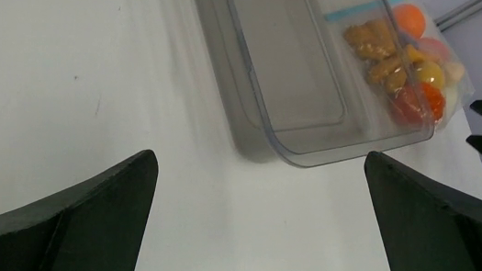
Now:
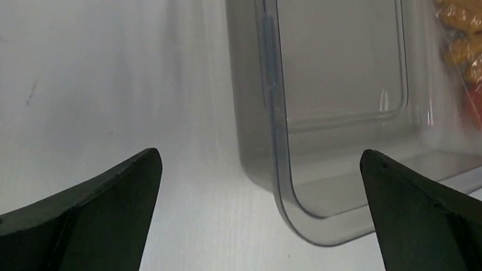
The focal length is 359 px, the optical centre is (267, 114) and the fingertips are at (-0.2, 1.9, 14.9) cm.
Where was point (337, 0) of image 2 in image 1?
[280, 46]
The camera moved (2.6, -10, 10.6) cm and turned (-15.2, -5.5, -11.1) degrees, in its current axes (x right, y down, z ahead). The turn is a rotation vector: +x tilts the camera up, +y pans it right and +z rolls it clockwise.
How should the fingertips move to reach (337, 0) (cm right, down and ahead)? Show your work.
In image 1: (280, 46)
Lens distortion: small
Without the rotation = (280, 46) rotated by (15.2, 5.5, 11.1) degrees = (342, -53)
Parallax in y = -53 - 0 = -53 px
Pixels from centre = -53 - 114 = -167 px
Depth = (focal length * move down - pixels from centre * move ahead) / parallax = (359 * (-10) - (-167) * 10.6) / (-53) = (-3590 - (-1770.2)) / (-53) = -1819.8 / (-53) = 34.3 cm
Right of the camera = (x - centre x) * depth / focal length = (337 - 267) * 34.3 / 359 = 6.7 cm
Down from the camera = (y - centre y) * depth / focal length = (0 - 114) * 34.3 / 359 = -10.9 cm
Offset = (right, down, depth) - fingertips = (6.7, -10.9, 34.3) - (-0.2, 1.9, 14.9) = (6.9, -12.8, 19.4) cm
Between the fingers? no
